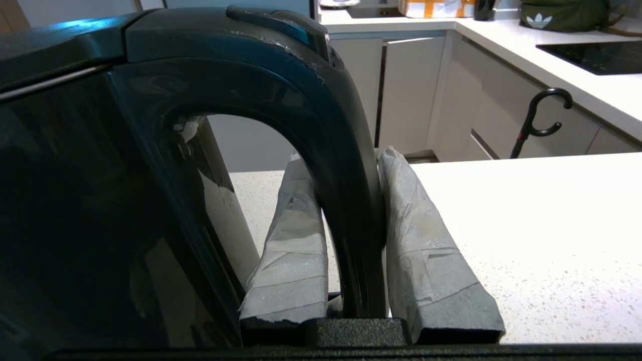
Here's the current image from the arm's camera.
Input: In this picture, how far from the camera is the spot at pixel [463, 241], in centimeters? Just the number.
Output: 42.3
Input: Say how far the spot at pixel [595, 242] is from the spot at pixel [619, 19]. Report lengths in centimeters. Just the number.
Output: 147.9
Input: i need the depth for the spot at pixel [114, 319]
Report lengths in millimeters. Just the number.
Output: 110
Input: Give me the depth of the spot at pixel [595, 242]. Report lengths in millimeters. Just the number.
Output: 420
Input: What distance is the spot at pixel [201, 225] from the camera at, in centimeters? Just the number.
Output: 10.6
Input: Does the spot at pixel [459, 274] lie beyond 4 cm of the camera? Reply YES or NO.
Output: YES.
